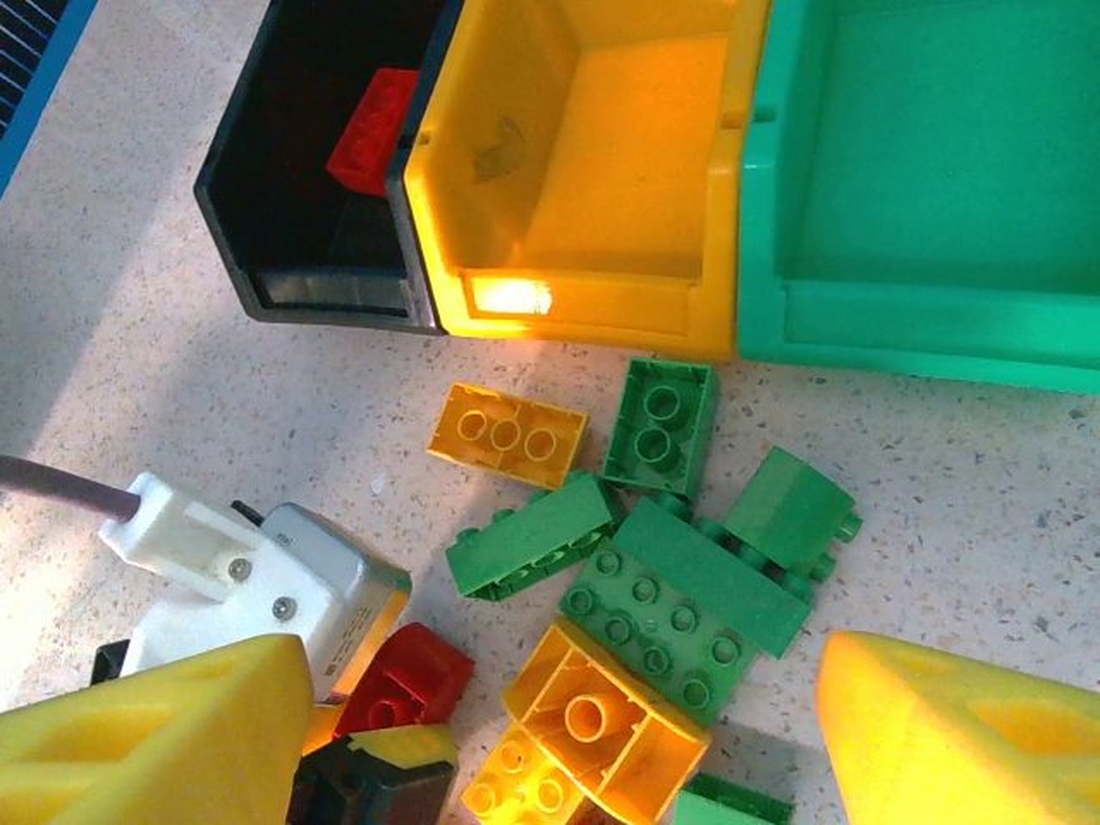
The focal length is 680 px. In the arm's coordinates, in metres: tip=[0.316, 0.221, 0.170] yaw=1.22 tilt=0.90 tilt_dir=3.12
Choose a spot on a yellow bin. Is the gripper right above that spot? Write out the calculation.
Yellow bin: at (585, 155)
Spot straight below the gripper: (723, 675)
Gap right in the image ~ -0.043 m
Gap up in the image ~ 0.228 m
Image right, in the arm's axes = (cos(yaw), sin(yaw)) = (cos(1.22), sin(1.22)) = (0.344, 0.939)
Image up, in the arm's axes = (-sin(yaw), cos(yaw)) = (-0.939, 0.344)
Move = gap right * image right + gap up * image up = -0.043 * (0.344, 0.939) + 0.228 * (-0.939, 0.344) = (-0.229, 0.038) m
Target = tip + move = (0.316, 0.221) + (-0.229, 0.038) = (0.087, 0.259) m
Distance to move = sqrt((-0.229)**2 + 0.038**2) = 0.232 m
Lined up (within 0.02 m)? 0.232 >= 0.02, so no
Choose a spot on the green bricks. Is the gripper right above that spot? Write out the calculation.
Green bricks: at (688, 569)
Spot straight below the gripper: (723, 675)
Gap right in the image ~ -0.006 m
Gap up in the image ~ 0.032 m
Image right, in the arm's axes = (cos(yaw), sin(yaw)) = (cos(1.22), sin(1.22)) = (0.344, 0.939)
Image up, in the arm's axes = (-sin(yaw), cos(yaw)) = (-0.939, 0.344)
Move = gap right * image right + gap up * image up = -0.006 * (0.344, 0.939) + 0.032 * (-0.939, 0.344) = (-0.032, 0.005) m
Target = tip + move = (0.316, 0.221) + (-0.032, 0.005) = (0.284, 0.226) m
Distance to move = sqrt((-0.032)**2 + 0.005**2) = 0.032 m
Lined up (within 0.02 m)? 0.032 >= 0.02, so no
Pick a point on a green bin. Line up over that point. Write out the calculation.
Green bin: at (928, 172)
Spot straight below the gripper: (723, 675)
Gap right in the image ~ 0.092 m
Gap up in the image ~ 0.175 m
Image right, in the arm's axes = (cos(yaw), sin(yaw)) = (cos(1.22), sin(1.22)) = (0.344, 0.939)
Image up, in the arm's axes = (-sin(yaw), cos(yaw)) = (-0.939, 0.344)
Move = gap right * image right + gap up * image up = 0.092 * (0.344, 0.939) + 0.175 * (-0.939, 0.344) = (-0.133, 0.147) m
Target = tip + move = (0.316, 0.221) + (-0.133, 0.147) = (0.183, 0.368) m
Distance to move = sqrt((-0.133)**2 + 0.147**2) = 0.198 m
Lined up to begin with (within 0.02 m)? 0.198 >= 0.02, so no
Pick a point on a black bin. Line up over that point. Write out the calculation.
Black bin: at (284, 155)
Spot straight below the gripper: (723, 675)
Gap right in the image ~ -0.185 m
Gap up in the image ~ 0.242 m
Image right, in the arm's axes = (cos(yaw), sin(yaw)) = (cos(1.22), sin(1.22)) = (0.344, 0.939)
Image up, in the arm's axes = (-sin(yaw), cos(yaw)) = (-0.939, 0.344)
Move = gap right * image right + gap up * image up = -0.185 * (0.344, 0.939) + 0.242 * (-0.939, 0.344) = (-0.291, -0.090) m
Target = tip + move = (0.316, 0.221) + (-0.291, -0.090) = (0.025, 0.131) m
Distance to move = sqrt((-0.291)**2 + (-0.090)**2) = 0.305 m
Lined up to begin with (within 0.02 m)? 0.305 >= 0.02, so no
